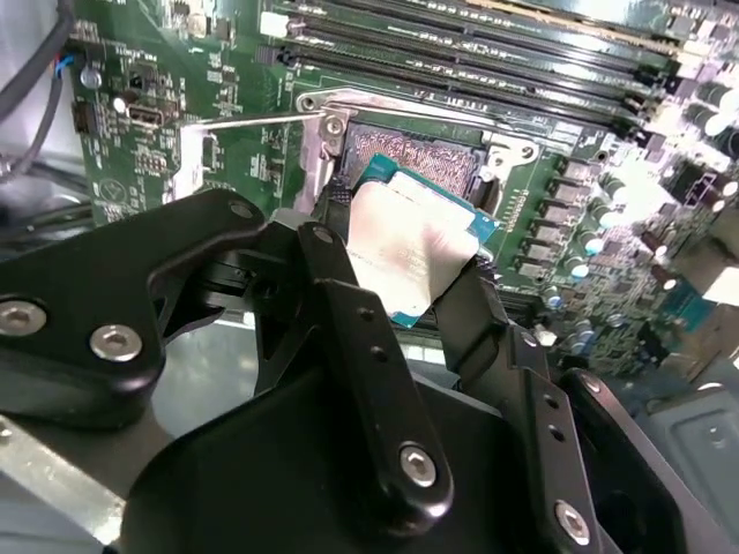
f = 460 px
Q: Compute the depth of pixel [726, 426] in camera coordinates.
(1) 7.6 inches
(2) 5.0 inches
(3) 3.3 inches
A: 1
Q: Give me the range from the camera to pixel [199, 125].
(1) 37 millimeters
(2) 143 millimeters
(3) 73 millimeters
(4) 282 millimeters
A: 2
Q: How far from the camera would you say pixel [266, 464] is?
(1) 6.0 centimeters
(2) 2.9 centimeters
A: 1
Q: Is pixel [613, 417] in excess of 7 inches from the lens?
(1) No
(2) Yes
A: 1
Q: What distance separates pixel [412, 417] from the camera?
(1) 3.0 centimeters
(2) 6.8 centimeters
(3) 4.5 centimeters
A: 2
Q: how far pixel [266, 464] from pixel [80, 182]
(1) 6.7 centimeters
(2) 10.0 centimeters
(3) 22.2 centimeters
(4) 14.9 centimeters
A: 3
